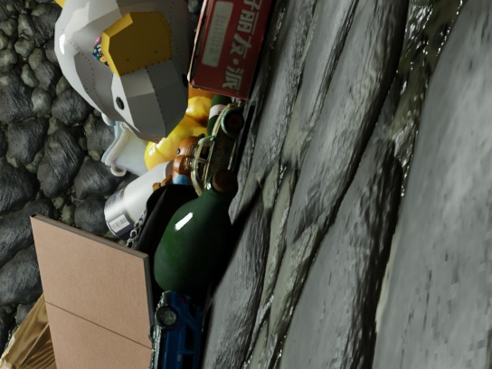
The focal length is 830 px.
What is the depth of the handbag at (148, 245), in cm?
84.9
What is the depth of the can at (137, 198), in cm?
98.3
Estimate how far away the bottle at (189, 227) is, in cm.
66.6
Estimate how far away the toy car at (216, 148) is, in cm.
77.1
